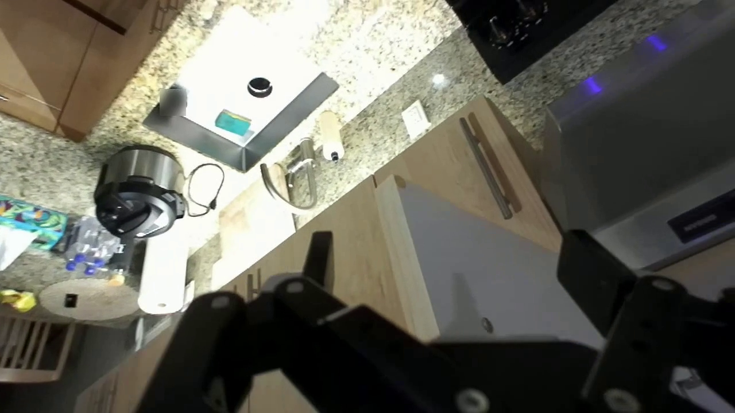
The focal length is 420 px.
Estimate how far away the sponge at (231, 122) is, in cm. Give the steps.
True size ≈ 11.4 cm
Edge pixels: (217, 117), (248, 128)
Size in pixels = √((248 - 217)² + (128 - 117)²) = 33 px
Distance from the camera = focal length × true size / size in pixels = 420 × 11.4 / 33 = 145.1 cm
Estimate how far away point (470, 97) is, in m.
1.118
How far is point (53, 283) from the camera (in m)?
1.661
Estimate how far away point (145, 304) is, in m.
1.596
